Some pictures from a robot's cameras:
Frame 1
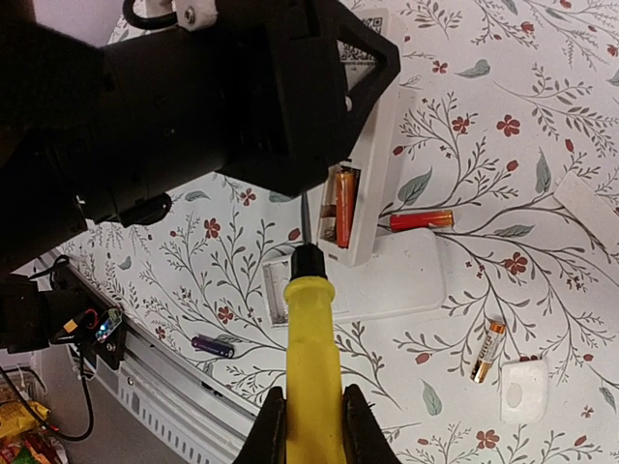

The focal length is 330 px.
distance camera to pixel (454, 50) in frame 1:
21.2 centimeters.
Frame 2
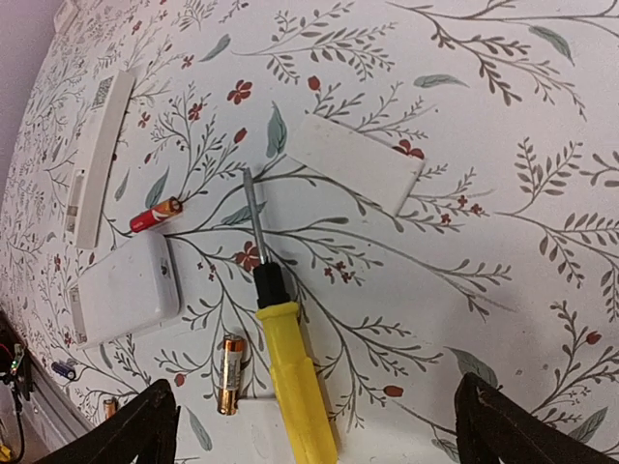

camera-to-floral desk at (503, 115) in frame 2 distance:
11.7 centimeters.
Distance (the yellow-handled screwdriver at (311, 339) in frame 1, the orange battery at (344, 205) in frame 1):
9.5 centimeters.
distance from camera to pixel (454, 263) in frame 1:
20.7 centimeters.
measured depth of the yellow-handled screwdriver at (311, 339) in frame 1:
9.7 centimeters.
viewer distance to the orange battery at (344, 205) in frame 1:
17.8 centimeters.
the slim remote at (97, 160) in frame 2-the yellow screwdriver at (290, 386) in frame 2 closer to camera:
The yellow screwdriver.
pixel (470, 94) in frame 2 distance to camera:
12.4 centimeters.
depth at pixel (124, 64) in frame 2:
25.1 centimeters.
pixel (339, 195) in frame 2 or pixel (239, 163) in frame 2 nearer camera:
Pixel (339, 195) in frame 2.
